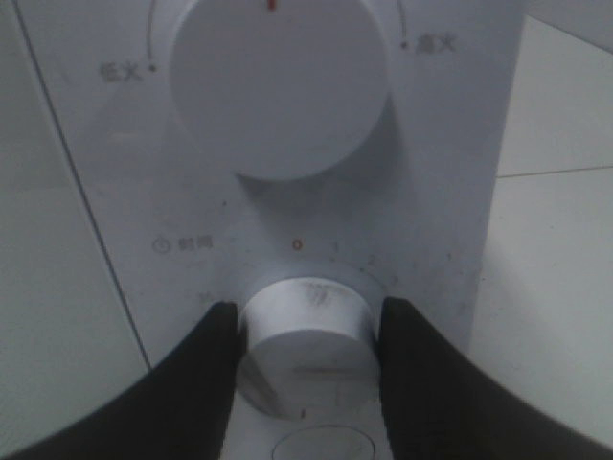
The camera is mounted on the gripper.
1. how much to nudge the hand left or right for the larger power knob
left: 5 millimetres
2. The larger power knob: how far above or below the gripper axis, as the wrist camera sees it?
up: 64 millimetres
